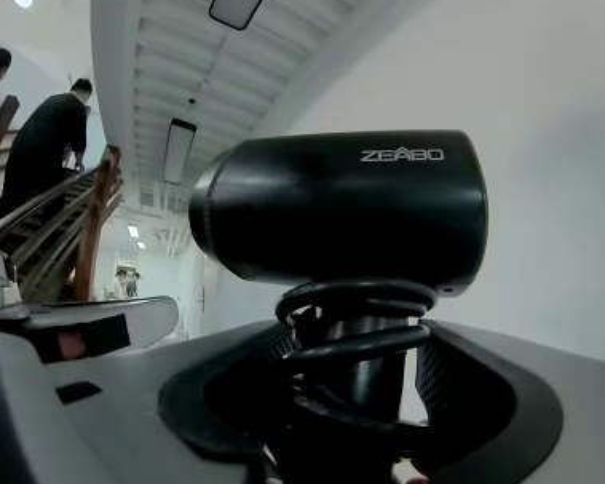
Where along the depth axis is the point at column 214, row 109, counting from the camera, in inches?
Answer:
73.0 in
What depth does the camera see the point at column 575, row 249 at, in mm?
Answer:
256 mm
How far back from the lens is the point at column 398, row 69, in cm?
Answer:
64.6 cm
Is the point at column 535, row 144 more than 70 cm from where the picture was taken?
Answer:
no
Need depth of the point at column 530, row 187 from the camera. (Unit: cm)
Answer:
32.6 cm
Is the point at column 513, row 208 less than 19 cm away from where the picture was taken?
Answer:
no
